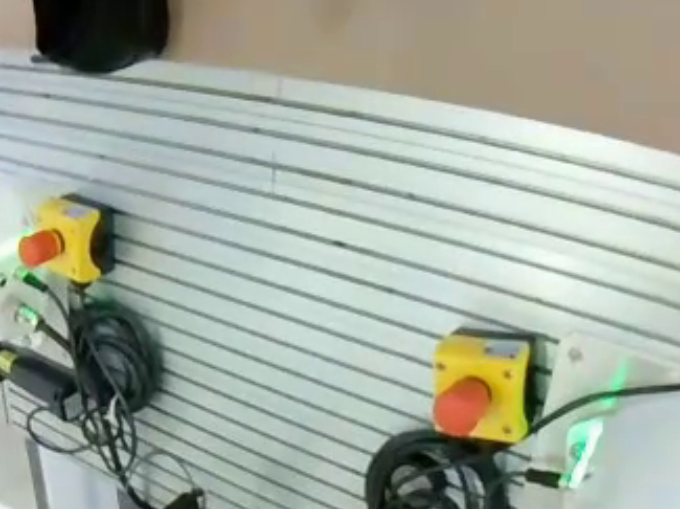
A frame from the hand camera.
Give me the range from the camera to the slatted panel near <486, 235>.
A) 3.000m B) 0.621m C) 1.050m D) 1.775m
B
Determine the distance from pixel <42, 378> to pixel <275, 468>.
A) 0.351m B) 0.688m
A
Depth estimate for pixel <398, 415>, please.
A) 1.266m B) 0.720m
B
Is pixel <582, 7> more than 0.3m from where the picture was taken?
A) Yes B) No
A
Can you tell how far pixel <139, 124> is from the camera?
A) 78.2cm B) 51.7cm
A
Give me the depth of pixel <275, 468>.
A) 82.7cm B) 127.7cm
A
